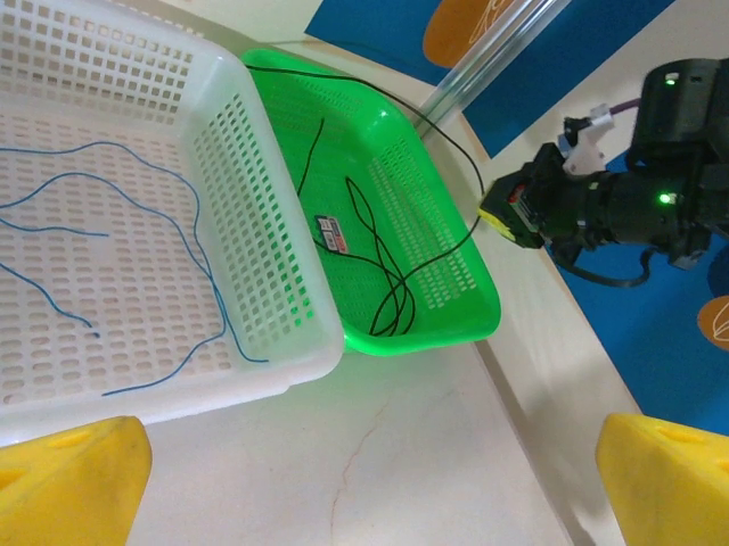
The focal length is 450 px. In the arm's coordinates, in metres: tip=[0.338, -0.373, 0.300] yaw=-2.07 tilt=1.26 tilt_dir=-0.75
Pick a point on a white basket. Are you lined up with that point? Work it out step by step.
White basket: pixel (92, 71)
Going straight down, the gripper lands: below the image
Error right in the image ≈ -0.148 m
Error up in the image ≈ 0.365 m
Image right, in the arm's axes = (cos(yaw), sin(yaw)) = (cos(-2.07), sin(-2.07)) = (-0.479, -0.878)
Image up, in the arm's axes = (-sin(yaw), cos(yaw)) = (0.878, -0.479)
Move = error right × image right + error up × image up = -0.148 × (-0.479, -0.878) + 0.365 × (0.878, -0.479) = (0.391, -0.045) m
Goal = tip + move = (0.338, -0.373) + (0.391, -0.045) = (0.729, -0.418) m
Length of the move = √(0.391² + (-0.045)²) = 0.394 m
Lined up (within 0.02 m)? 0.394 ≥ 0.02, so no
